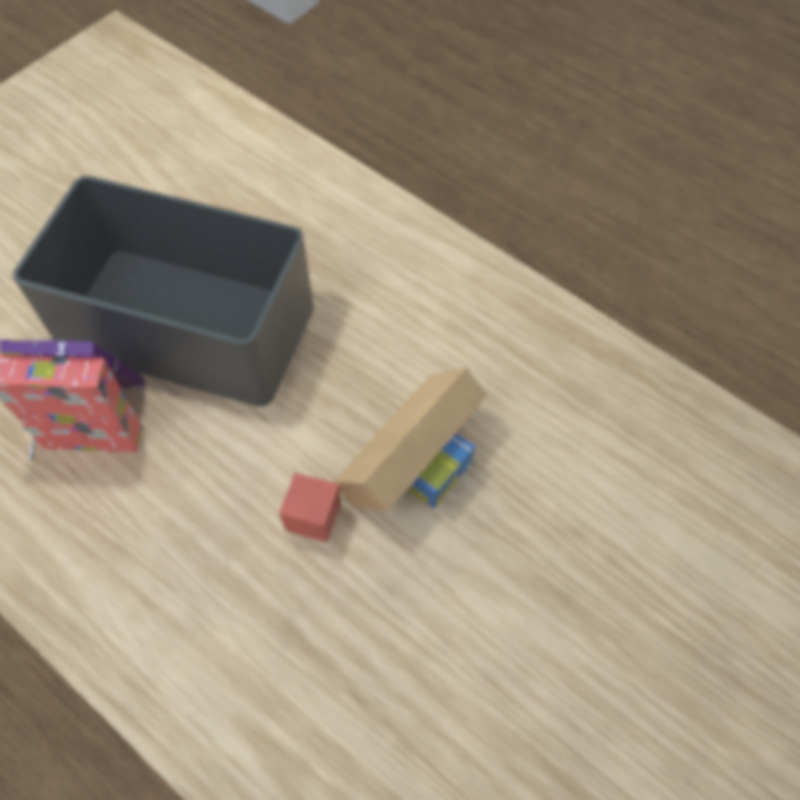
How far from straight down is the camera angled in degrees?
31 degrees
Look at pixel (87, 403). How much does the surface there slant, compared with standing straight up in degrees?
0 degrees
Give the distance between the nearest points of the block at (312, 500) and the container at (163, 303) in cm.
11cm
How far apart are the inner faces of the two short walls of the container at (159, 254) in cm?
26cm
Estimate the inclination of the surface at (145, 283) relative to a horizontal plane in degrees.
0 degrees
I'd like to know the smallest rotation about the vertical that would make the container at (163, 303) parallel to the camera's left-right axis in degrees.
18 degrees
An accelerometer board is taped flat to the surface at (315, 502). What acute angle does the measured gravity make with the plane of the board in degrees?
89 degrees
